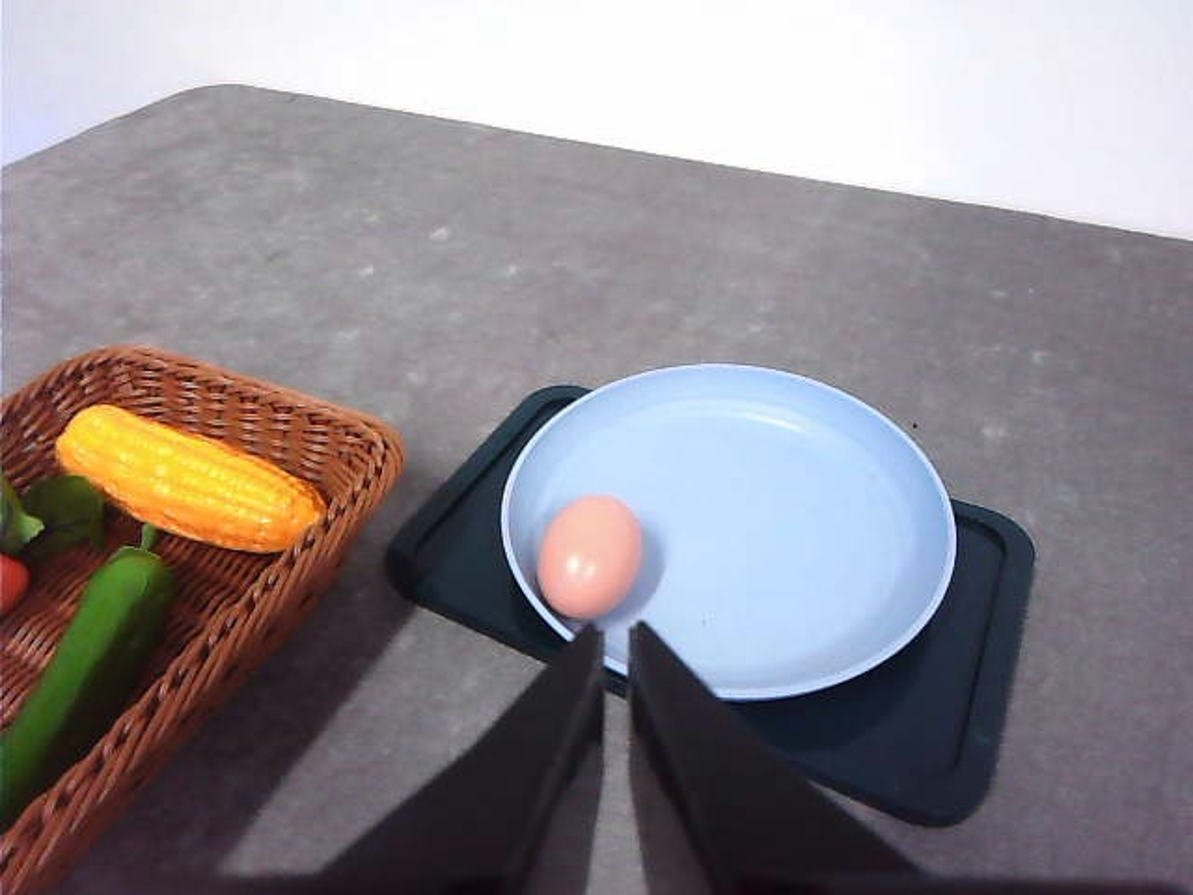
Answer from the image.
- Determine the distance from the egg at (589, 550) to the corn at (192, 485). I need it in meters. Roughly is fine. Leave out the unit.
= 0.18
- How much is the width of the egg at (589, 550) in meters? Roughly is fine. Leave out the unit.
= 0.04
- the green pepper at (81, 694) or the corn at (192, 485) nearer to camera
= green pepper
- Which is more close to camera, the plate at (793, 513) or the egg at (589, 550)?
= egg
